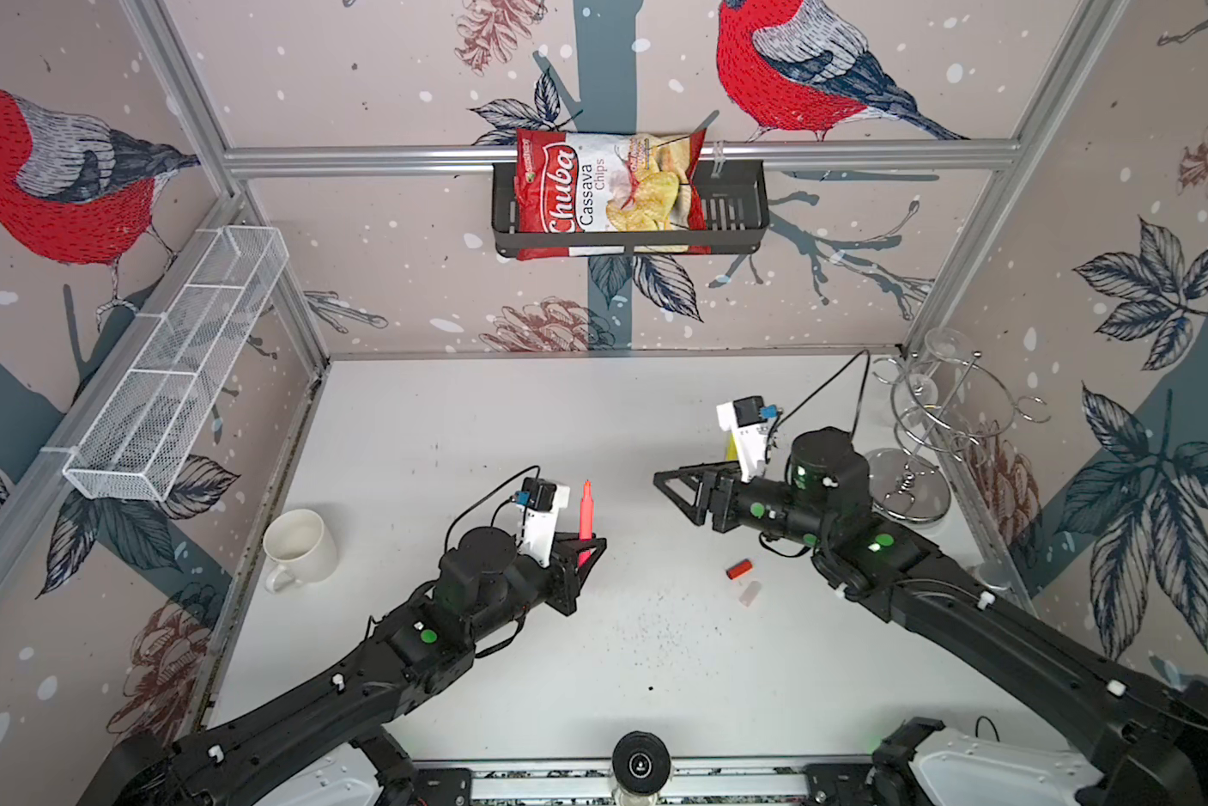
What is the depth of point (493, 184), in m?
0.914
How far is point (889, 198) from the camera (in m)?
1.033
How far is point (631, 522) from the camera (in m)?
1.001
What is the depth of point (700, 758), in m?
0.787
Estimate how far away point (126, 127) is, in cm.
77.8
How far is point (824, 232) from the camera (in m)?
1.085
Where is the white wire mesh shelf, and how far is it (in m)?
(141, 436), 0.717 m
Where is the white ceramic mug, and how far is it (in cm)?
(302, 547), 87.4 cm
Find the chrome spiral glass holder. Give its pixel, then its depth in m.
(937, 403), 0.982 m
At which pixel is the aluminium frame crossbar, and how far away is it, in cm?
(237, 158), 93.7 cm
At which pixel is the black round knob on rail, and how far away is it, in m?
(640, 761), 0.672 m
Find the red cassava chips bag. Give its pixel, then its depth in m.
(567, 180), 0.891 m
